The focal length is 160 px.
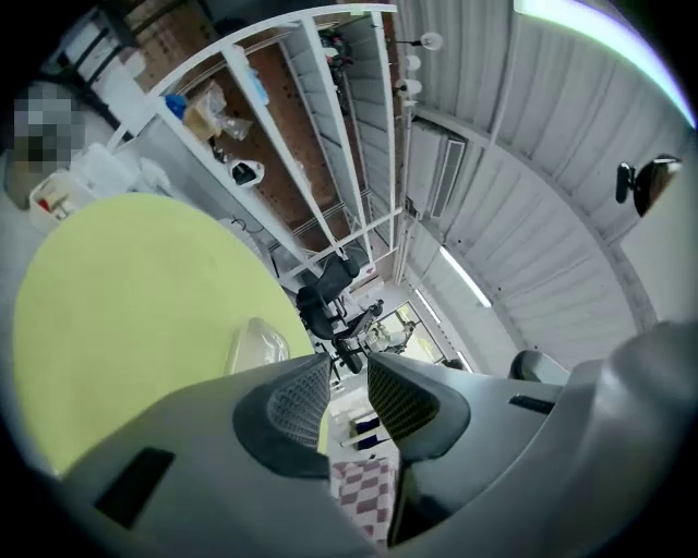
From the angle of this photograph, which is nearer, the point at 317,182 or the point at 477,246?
the point at 317,182

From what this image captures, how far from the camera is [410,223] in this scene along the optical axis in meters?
3.18

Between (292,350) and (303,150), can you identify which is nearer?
(292,350)

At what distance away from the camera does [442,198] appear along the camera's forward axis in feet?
6.86

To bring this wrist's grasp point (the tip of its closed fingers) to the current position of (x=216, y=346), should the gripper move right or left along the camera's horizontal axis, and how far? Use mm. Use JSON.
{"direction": "left", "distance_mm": 214}

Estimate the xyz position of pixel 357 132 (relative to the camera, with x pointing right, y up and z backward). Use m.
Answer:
(0.081, 1.620, -1.523)

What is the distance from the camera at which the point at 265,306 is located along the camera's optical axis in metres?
0.40

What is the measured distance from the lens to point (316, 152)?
1.56 meters

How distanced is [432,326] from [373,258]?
3.52m

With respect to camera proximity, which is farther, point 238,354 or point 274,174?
point 274,174

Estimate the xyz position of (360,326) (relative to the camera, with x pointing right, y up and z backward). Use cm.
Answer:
(14.3, -71.4, -219.7)

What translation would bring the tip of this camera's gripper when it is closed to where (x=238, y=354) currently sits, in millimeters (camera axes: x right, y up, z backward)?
(-161, -57, -77)

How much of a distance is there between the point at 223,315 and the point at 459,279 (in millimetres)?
3922

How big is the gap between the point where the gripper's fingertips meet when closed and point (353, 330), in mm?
2194

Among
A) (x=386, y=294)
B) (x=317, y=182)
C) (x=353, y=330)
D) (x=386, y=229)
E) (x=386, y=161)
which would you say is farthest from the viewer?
(x=386, y=294)

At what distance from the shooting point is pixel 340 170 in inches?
59.76

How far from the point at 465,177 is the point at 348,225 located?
1965 millimetres

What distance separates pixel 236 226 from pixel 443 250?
286.5 cm

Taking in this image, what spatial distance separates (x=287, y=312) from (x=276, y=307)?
0.05 m

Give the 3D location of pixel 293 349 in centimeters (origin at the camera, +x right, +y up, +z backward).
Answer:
(-15.3, -20.4, -41.3)

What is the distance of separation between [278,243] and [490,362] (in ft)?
18.11

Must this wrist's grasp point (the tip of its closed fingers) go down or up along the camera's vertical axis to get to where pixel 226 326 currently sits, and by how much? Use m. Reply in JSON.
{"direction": "down", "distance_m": 0.038}

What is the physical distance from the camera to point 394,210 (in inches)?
80.12

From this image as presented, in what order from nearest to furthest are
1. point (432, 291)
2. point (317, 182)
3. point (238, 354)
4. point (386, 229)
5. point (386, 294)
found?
point (238, 354), point (317, 182), point (386, 229), point (432, 291), point (386, 294)

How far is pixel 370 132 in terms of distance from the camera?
134.9cm

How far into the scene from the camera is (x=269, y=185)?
1.63 meters

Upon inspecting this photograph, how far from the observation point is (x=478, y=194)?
1.73 metres
